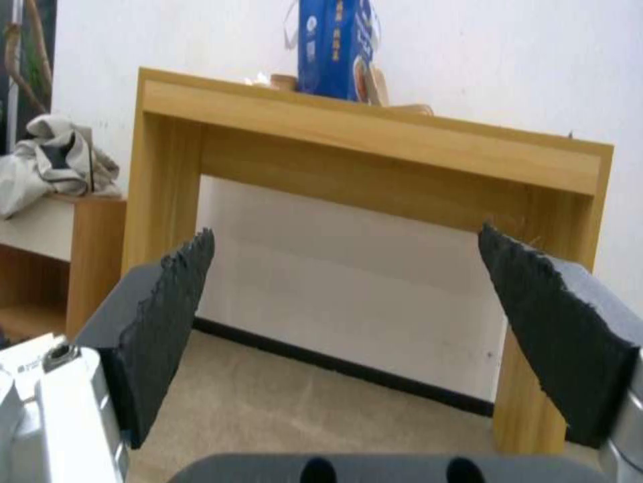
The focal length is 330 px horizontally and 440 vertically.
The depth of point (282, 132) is 3.1 ft.
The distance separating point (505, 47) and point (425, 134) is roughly 2.1 ft.
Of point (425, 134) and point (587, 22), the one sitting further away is point (587, 22).
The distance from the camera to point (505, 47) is 4.2 ft.
